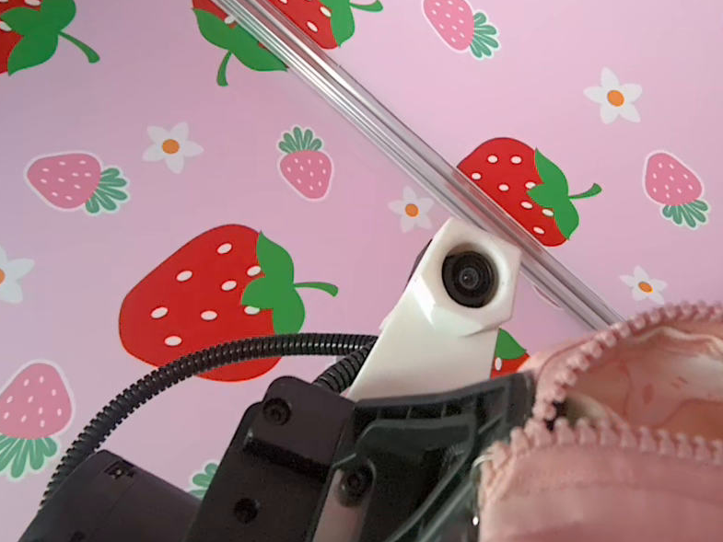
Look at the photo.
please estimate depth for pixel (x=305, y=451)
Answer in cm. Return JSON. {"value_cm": 17.8}
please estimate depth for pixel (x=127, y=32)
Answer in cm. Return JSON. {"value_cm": 82.7}
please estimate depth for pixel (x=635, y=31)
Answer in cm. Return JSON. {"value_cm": 52.2}
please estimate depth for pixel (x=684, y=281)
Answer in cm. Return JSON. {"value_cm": 69.6}
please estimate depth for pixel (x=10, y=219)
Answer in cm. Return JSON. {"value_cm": 73.2}
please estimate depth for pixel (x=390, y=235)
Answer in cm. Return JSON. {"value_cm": 82.0}
